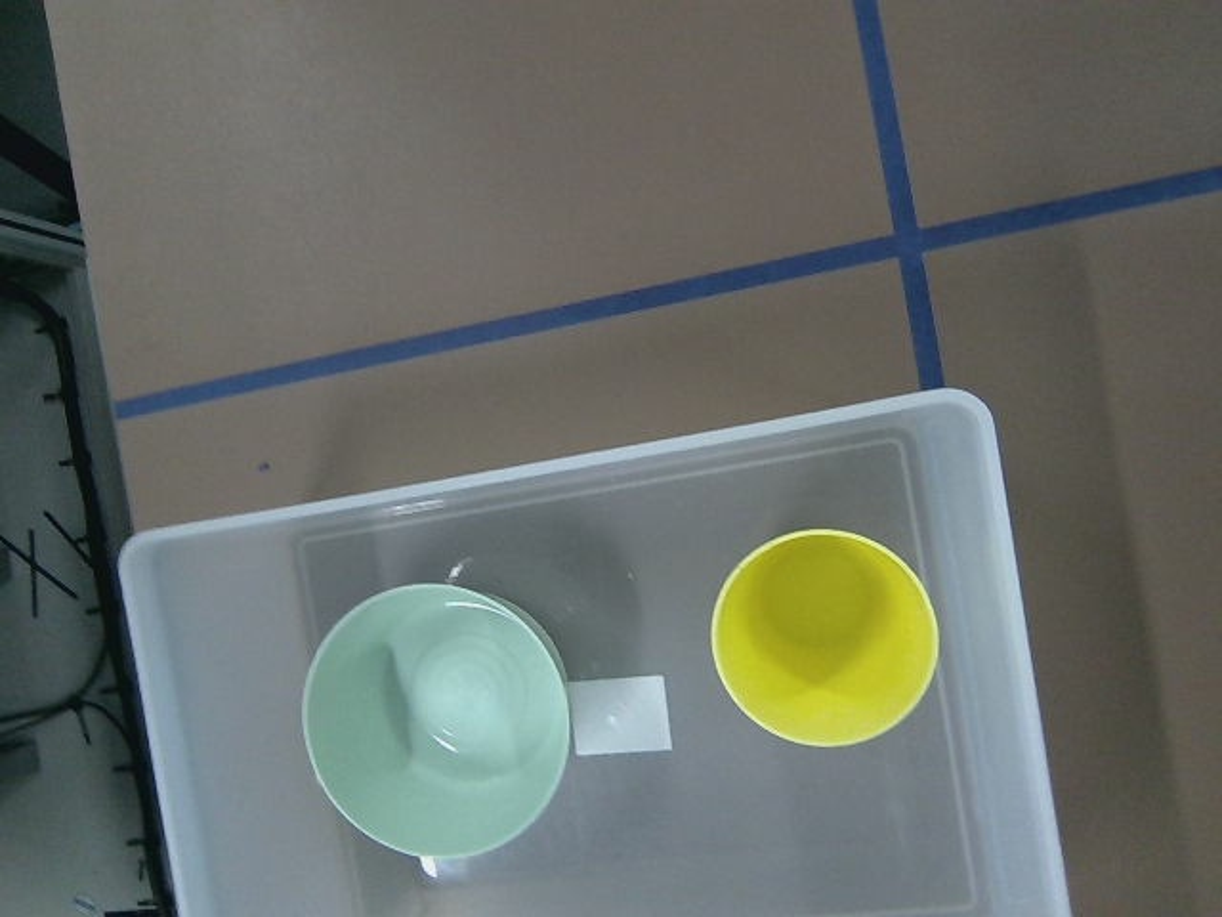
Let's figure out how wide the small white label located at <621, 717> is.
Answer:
1.7 inches
